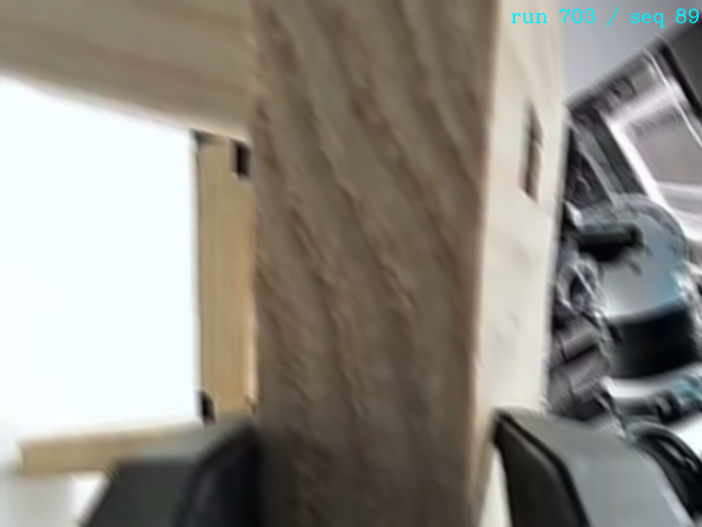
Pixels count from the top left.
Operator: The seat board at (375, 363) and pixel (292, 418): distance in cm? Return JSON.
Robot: {"value_cm": 1.3}
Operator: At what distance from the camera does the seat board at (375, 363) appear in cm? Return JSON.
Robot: {"value_cm": 8.3}
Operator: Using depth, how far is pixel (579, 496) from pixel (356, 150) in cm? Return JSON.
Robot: {"value_cm": 4.6}
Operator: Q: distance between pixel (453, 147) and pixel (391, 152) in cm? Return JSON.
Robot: {"value_cm": 0.7}
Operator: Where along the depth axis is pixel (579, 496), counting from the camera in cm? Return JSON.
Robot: {"value_cm": 6.6}
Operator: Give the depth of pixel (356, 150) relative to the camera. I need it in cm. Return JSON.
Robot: {"value_cm": 8.4}
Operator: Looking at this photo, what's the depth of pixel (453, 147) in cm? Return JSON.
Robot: {"value_cm": 8.3}
